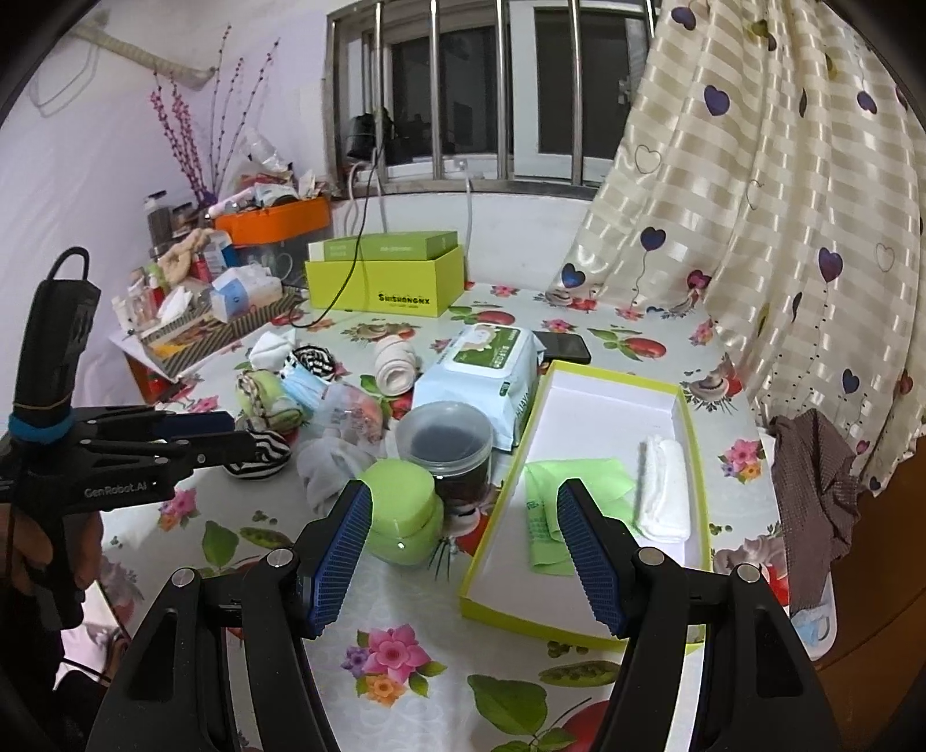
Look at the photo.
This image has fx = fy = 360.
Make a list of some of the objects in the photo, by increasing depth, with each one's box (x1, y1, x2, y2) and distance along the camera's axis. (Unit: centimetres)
1. green lidded jar: [358, 459, 443, 566], 19.3 cm
2. rolled white towel: [636, 436, 691, 543], 21.8 cm
3. round plastic container: [396, 401, 494, 507], 24.9 cm
4. green cloth: [524, 459, 635, 576], 26.4 cm
5. wet wipes package: [413, 323, 543, 451], 31.3 cm
6. shallow white green box: [460, 362, 710, 650], 36.1 cm
7. rolled white bandage: [374, 335, 418, 397], 37.1 cm
8. black white striped sock: [281, 345, 337, 380], 41.3 cm
9. black smartphone: [534, 331, 591, 364], 46.6 cm
10. yellow-green cardboard box: [306, 246, 465, 318], 55.5 cm
11. orange plastic basket: [215, 197, 331, 246], 61.4 cm

